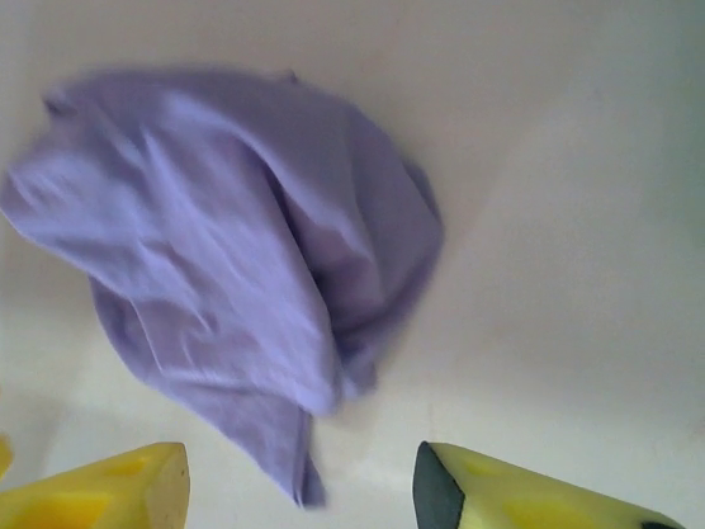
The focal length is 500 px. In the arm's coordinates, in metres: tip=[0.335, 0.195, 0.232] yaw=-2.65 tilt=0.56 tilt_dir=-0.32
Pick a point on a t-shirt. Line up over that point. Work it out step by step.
T-shirt: pixel (236, 239)
Where the gripper would land: (448, 323)
Offset right in the picture ≈ -0.090 m
Offset up in the picture ≈ 0.047 m
Picture right, in the arm's axes = (cos(yaw), sin(yaw)) = (cos(-2.65), sin(-2.65)) = (-0.882, -0.472)
Picture up, in the arm's axes = (-sin(yaw), cos(yaw)) = (0.472, -0.882)
Move = offset right · picture right + offset up · picture up = -0.090 · (-0.882, -0.472) + 0.047 · (0.472, -0.882) = (0.102, 0.001) m
New position = tip + move = (0.335, 0.195) + (0.102, 0.001) = (0.437, 0.196) m
Distance to move = √(0.102² + 0.001²) = 0.102 m
Lined up before the move (within 0.02 m)? 0.102 ≥ 0.02, so no
